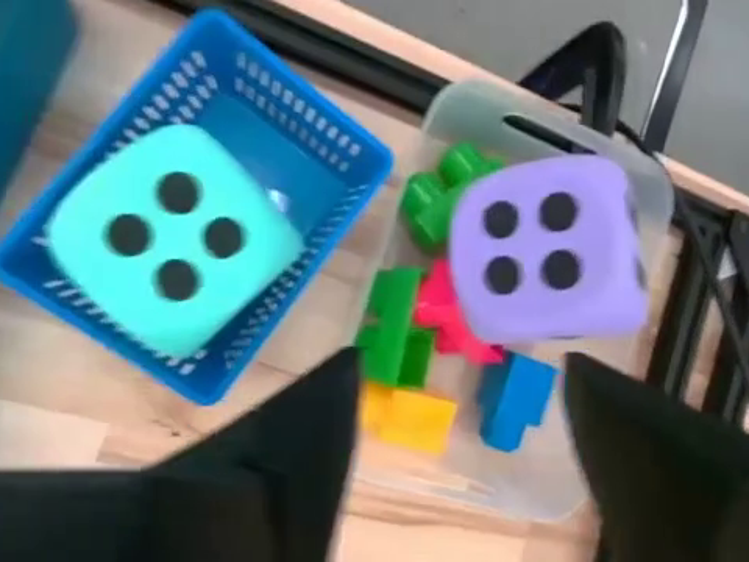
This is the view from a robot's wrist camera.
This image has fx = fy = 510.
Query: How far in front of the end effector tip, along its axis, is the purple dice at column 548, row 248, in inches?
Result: In the gripper's forward direction, the gap from the tips to the purple dice at column 548, row 248 measures 4.6 inches.
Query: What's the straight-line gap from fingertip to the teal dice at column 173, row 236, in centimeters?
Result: The gap from the gripper tips to the teal dice at column 173, row 236 is around 15.0 centimeters.
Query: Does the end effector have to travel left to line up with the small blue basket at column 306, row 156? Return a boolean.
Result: True
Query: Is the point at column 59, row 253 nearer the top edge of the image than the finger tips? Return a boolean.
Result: True.
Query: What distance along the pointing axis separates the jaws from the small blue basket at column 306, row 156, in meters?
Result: Looking down the gripper's axis, the fingertips are behind the small blue basket at column 306, row 156 by 0.207 meters.
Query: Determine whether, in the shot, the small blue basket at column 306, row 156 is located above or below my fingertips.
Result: The small blue basket at column 306, row 156 appears above the fingertips in the shot.
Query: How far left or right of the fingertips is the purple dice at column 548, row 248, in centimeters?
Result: Measured left/right from the fingertips, the purple dice at column 548, row 248 sits 4.7 centimeters to the right.
